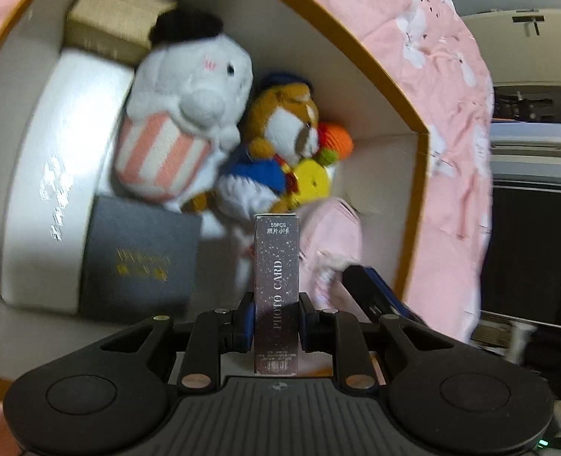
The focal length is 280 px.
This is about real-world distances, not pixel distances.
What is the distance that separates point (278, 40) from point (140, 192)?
13.3 cm

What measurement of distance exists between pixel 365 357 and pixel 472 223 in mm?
658

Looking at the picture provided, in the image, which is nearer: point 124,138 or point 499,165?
point 124,138

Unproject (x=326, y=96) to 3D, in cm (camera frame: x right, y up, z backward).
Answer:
(4.0, 11.3, -22.0)

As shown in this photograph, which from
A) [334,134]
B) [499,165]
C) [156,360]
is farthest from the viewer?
[499,165]

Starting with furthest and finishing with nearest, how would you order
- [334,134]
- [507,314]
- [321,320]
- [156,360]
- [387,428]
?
[507,314], [334,134], [321,320], [156,360], [387,428]

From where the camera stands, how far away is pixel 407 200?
0.784 feet

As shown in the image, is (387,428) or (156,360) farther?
(156,360)

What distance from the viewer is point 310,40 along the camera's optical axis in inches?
6.08

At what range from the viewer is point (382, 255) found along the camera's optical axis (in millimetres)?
247

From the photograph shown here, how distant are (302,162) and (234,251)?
9.9cm

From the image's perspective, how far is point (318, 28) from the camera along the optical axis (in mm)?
142

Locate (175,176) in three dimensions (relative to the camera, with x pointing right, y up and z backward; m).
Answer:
(-0.055, 0.027, -0.136)

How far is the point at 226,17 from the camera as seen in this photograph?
13.8 cm

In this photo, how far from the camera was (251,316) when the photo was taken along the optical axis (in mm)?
113

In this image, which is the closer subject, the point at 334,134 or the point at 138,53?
the point at 138,53

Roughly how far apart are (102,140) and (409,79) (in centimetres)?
42.7

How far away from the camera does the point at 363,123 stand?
25.3 centimetres

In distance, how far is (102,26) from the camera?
9.6 centimetres

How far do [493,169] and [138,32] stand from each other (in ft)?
7.350

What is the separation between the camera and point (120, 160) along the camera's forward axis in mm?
130

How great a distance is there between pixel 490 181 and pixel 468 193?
36.0 centimetres

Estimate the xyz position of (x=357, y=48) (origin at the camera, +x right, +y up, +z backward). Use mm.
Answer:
(51, 121, -154)
